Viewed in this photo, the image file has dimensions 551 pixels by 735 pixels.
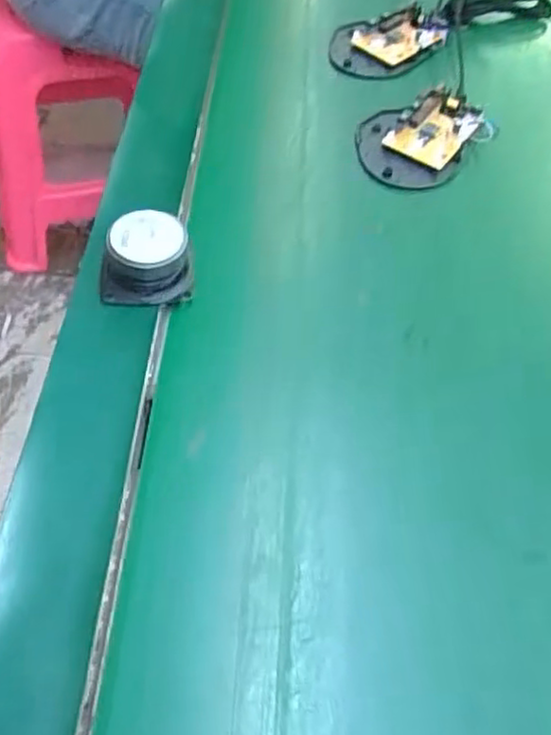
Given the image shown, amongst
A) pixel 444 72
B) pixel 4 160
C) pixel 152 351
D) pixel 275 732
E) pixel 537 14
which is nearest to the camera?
pixel 275 732

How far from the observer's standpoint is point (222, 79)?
1.902 feet

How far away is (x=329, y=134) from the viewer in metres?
0.483

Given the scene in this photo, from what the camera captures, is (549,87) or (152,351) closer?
(152,351)

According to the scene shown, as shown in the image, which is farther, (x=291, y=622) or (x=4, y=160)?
(x=4, y=160)

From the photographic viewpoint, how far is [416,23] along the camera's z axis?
557 mm

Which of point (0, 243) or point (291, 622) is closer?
point (291, 622)

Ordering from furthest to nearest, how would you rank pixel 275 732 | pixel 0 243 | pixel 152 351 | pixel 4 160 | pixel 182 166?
pixel 0 243 > pixel 4 160 > pixel 182 166 > pixel 152 351 > pixel 275 732

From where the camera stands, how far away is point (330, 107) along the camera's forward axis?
0.500 m

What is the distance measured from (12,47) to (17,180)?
258 mm

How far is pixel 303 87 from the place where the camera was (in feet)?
1.724

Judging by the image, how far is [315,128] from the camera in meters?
0.491

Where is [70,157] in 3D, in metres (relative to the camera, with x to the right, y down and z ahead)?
(-0.461, -0.474, 1.511)

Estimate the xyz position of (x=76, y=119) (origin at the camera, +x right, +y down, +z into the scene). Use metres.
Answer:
(-0.456, -0.569, 1.529)

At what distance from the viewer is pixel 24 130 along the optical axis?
3.684 feet

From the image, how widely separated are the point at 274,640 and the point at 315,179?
0.946 feet

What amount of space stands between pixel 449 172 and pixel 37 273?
1.024 meters

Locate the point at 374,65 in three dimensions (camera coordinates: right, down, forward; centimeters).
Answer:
(7.7, -23.3, 53.1)

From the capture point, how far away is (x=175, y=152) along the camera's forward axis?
0.459 meters

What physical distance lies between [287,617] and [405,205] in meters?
0.264

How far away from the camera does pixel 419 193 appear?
455 mm

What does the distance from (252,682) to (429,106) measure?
0.384 metres

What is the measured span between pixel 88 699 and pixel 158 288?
0.196m
